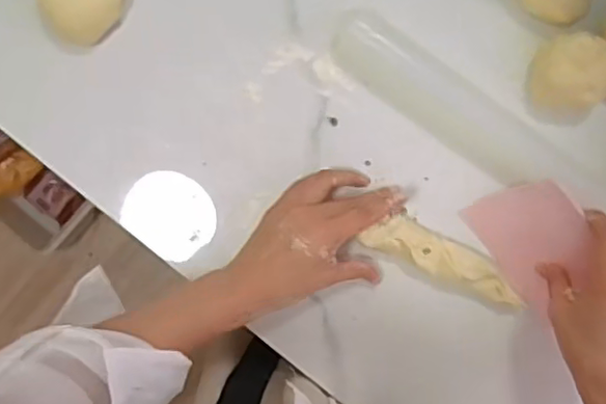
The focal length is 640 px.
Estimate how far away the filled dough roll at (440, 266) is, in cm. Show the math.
Edge pixels: (368, 228), (522, 303)
True size: about 14.2 cm
Size in the image = sqrt((522 - 368)^2 + (303 - 228)^2) = 171 px
Distance from the camera = focal length * true size / size in the image = 640 * 14.2 / 171 = 53.1 cm
